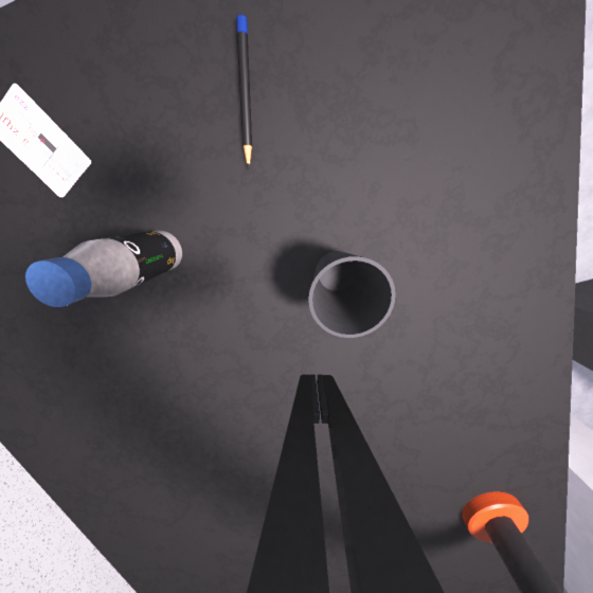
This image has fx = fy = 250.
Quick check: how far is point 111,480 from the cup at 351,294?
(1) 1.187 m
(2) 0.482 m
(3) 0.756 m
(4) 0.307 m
(2) 0.482 m
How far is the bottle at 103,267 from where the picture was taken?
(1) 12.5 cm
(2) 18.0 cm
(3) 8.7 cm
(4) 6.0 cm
(2) 18.0 cm
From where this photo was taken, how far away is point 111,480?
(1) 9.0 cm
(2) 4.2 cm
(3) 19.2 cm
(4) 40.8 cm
(4) 40.8 cm
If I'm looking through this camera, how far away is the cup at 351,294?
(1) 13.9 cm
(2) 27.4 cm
(2) 27.4 cm
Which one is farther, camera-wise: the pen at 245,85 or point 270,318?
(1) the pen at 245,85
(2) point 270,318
(2) point 270,318
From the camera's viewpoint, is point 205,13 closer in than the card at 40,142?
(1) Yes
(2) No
(1) Yes
